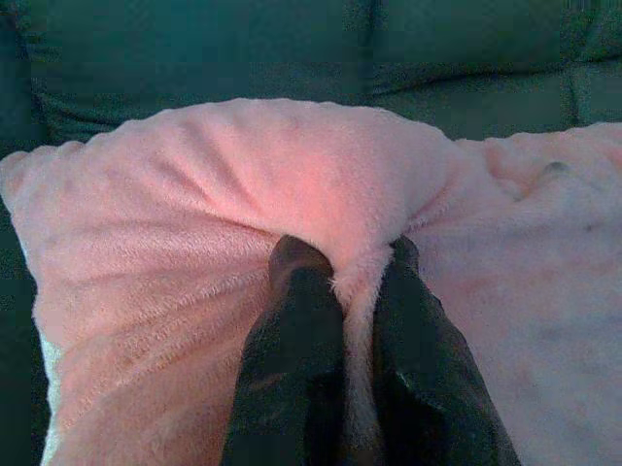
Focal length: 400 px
<question>How far away from the viewer does pixel column 369, row 294 sit? I need it in centimeters. Round it. Don't use digits.</question>
<answer>Seven centimetres</answer>
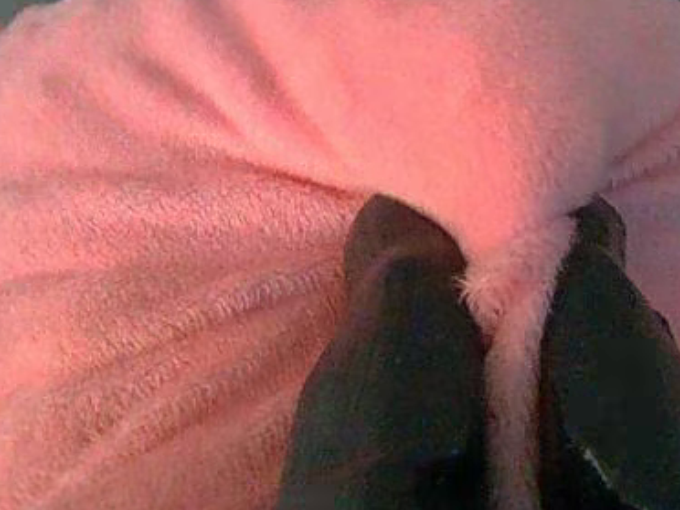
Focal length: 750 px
<question>How far away from the viewer does pixel column 262, row 258 sit? I need it in centimeters. Round it. Don't use digits.</question>
<answer>Eleven centimetres</answer>
